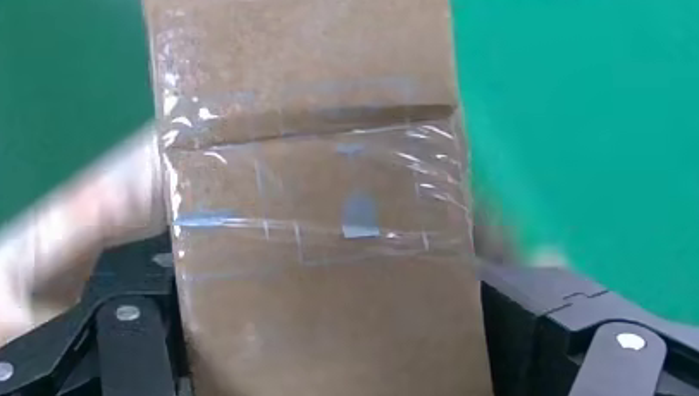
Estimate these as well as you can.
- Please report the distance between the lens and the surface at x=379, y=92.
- 0.128m
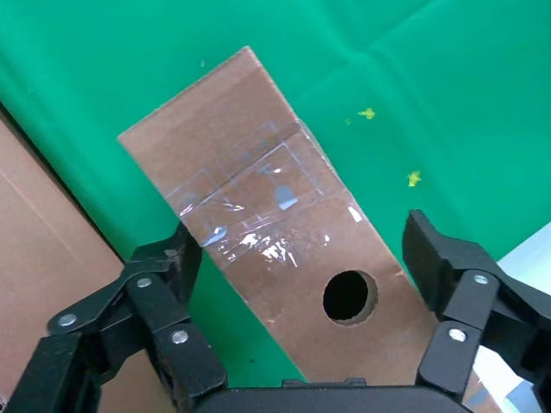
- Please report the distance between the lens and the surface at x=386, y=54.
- 0.276m
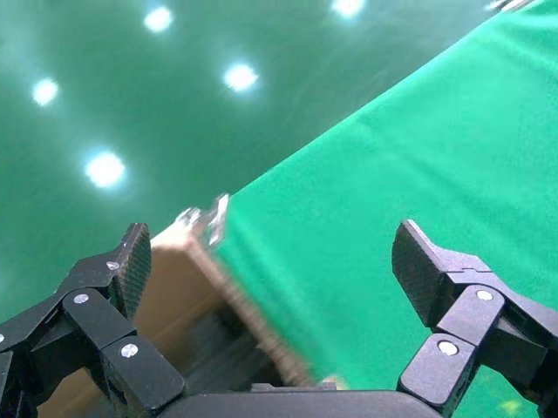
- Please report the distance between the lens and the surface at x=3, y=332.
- 0.089m
